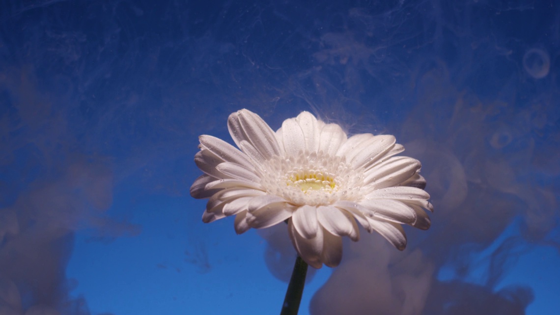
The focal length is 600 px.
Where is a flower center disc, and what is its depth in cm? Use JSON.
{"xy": [312, 183], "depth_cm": 26.4}
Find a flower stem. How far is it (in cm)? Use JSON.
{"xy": [289, 308], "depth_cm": 23.3}
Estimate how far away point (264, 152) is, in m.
0.261
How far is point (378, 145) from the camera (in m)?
0.265
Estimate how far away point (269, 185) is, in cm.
23.9
